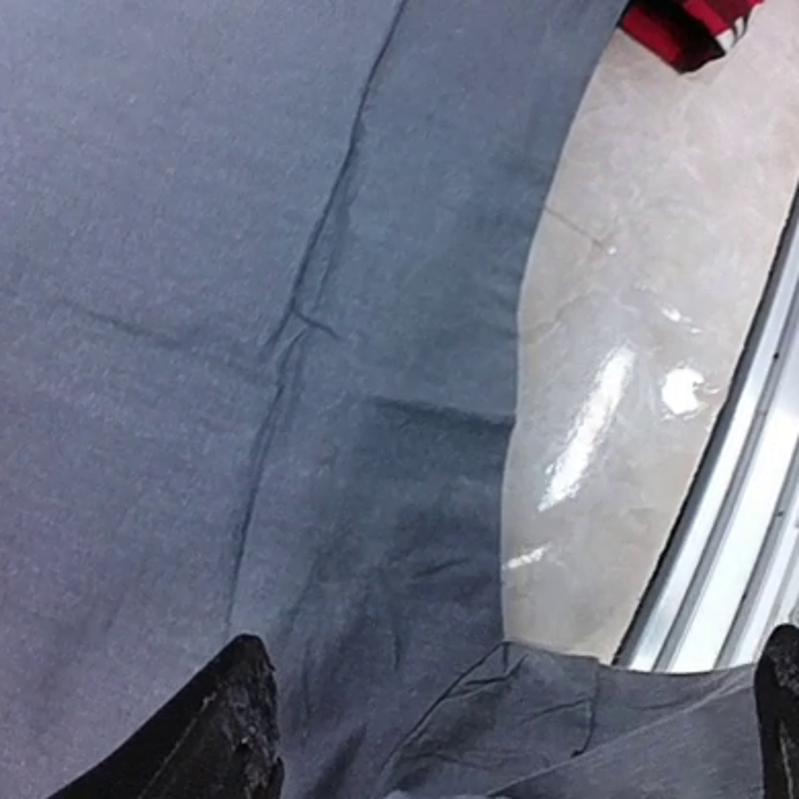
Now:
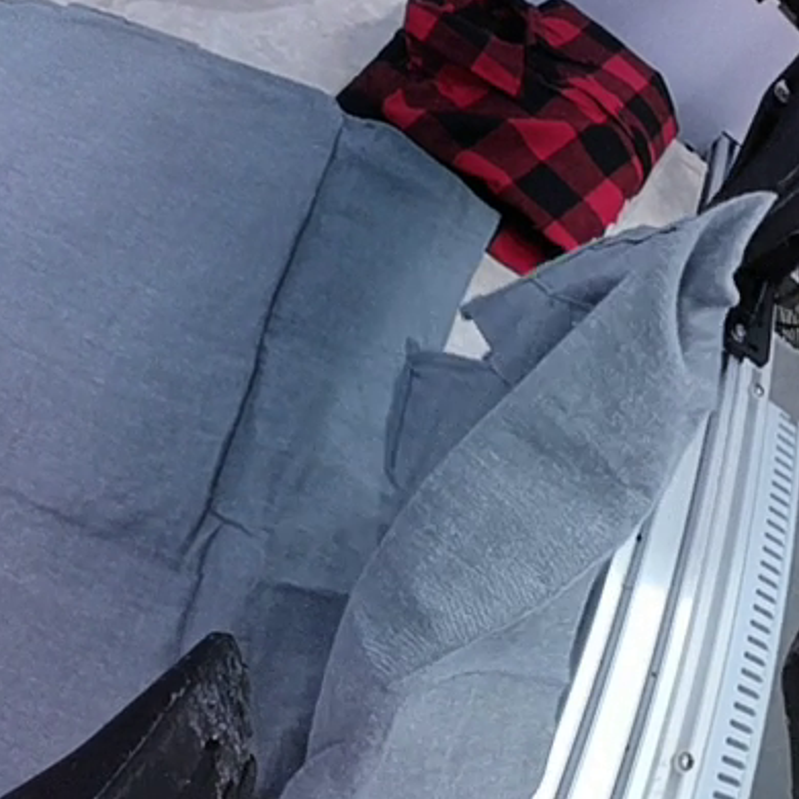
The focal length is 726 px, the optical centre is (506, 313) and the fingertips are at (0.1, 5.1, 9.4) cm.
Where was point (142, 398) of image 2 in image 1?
[218, 187]
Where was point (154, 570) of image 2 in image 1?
[227, 382]
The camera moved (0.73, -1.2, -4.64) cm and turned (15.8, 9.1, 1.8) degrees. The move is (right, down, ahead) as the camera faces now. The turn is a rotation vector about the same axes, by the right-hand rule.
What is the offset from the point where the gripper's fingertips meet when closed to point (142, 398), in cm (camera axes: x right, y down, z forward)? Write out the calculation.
In image 1: (218, 187)
Lens distortion: too large to triangulate
Estimated depth ≈ 30.0 cm
Right of the camera ≈ -16.5 cm
Down from the camera ≈ 3.9 cm
Offset = (right, down, depth) − fingertips = (-16.5, 3.9, 30.0) − (0.1, 5.1, 9.4) = (-16.6, -1.2, 20.6) cm
Between the fingers? no
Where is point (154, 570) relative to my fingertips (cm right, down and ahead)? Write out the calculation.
In image 1: (227, 382)
Lens distortion: too large to triangulate
Estimated depth ≈ 26.2 cm
Right of the camera ≈ -14.5 cm
Down from the camera ≈ 10.6 cm
Offset = (right, down, depth) − fingertips = (-14.5, 10.6, 26.2) − (0.1, 5.1, 9.4) = (-14.6, 5.5, 16.8) cm
Between the fingers? no
